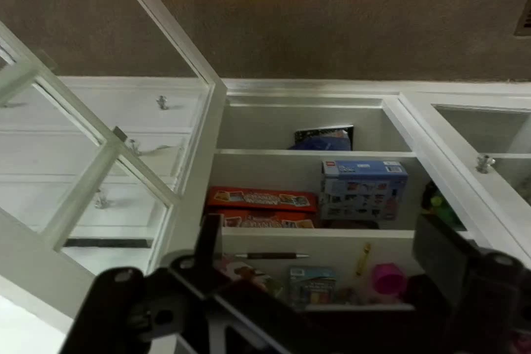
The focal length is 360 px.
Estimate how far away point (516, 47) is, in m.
1.135
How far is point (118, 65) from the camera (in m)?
1.192
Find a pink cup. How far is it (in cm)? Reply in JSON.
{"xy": [388, 276], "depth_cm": 66.4}
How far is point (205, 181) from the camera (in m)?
0.684
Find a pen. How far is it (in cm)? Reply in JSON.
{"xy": [261, 254], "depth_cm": 67.7}
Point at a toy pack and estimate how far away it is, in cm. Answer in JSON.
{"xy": [364, 185], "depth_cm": 87.3}
